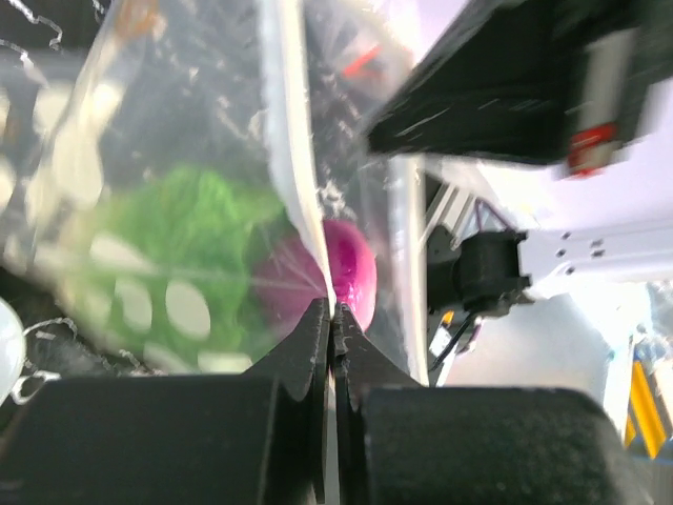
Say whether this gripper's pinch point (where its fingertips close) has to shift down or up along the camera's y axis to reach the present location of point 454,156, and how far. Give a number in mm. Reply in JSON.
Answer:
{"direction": "up", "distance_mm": 62}

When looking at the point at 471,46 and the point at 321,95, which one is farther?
the point at 321,95

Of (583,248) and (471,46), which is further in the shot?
(583,248)

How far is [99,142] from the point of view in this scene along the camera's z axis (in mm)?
343

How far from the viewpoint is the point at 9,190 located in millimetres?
307

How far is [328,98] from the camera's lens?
518 millimetres

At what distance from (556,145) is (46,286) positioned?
13.60 inches

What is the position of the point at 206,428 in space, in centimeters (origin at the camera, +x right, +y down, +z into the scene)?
(-1.1, 1.5, 3.5)

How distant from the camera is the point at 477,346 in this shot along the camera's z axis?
1.899 feet

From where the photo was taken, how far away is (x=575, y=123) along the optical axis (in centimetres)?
14.0

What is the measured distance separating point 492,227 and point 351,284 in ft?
1.69

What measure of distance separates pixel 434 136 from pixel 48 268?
300 millimetres

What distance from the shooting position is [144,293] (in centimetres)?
31.0

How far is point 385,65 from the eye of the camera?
50.3 centimetres

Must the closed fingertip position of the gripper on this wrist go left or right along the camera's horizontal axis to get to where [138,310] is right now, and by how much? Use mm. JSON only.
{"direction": "left", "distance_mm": 152}

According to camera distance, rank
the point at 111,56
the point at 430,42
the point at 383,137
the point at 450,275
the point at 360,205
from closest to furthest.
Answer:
the point at 383,137 < the point at 111,56 < the point at 450,275 < the point at 360,205 < the point at 430,42

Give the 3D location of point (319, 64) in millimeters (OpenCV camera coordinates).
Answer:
(-24, -242, 515)

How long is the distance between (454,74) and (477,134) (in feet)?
0.09

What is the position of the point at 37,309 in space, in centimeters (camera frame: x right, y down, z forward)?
(-22.3, 4.0, 30.0)

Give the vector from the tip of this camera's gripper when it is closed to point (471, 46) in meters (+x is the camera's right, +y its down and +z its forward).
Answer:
(0.050, -0.094, -0.004)

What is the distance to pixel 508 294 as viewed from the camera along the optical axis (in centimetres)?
40.8

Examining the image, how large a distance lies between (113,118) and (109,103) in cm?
1.4

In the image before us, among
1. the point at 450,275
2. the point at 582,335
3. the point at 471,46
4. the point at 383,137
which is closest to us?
the point at 471,46

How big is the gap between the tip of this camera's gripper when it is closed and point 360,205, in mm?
369

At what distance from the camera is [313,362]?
0.08 metres

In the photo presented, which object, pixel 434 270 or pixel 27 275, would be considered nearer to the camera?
pixel 27 275

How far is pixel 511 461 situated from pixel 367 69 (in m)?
0.53
